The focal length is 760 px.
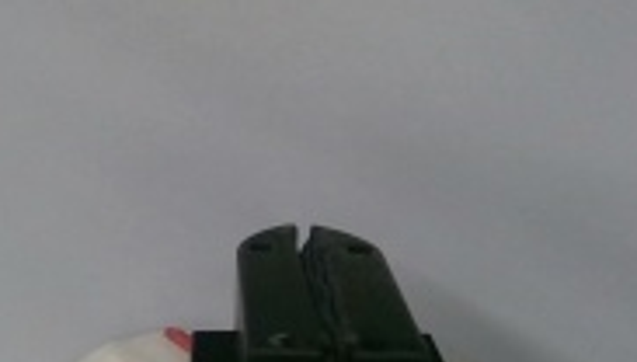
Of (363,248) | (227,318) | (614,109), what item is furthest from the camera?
(614,109)

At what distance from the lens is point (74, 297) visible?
0.502 ft

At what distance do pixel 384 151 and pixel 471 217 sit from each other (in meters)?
0.025

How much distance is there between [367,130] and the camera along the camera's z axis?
17.6 cm

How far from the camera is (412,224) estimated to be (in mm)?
162

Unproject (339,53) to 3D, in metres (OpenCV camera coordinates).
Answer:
(0.004, -0.031, 0.190)

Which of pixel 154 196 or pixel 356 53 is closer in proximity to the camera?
pixel 154 196

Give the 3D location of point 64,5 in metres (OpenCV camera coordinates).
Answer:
(-0.071, -0.049, 0.206)

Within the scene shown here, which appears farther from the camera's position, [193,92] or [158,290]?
[193,92]

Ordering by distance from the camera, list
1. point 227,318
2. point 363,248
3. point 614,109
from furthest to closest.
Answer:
point 614,109, point 227,318, point 363,248

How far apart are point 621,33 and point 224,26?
0.096m

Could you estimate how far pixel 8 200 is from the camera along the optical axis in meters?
0.168

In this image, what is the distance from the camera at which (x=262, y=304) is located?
8.7cm

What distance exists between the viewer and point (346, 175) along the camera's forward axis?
0.169 m

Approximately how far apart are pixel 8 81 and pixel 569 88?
0.449 feet

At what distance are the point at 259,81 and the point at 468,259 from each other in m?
0.067

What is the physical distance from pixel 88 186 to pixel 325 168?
0.178 feet

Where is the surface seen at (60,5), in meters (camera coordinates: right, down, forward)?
(-0.072, -0.049, 0.206)

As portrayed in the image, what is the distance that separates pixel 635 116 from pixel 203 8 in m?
0.108

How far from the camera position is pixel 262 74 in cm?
18.7

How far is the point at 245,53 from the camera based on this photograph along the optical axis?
19.2 centimetres

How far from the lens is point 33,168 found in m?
0.174

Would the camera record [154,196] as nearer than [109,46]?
Yes
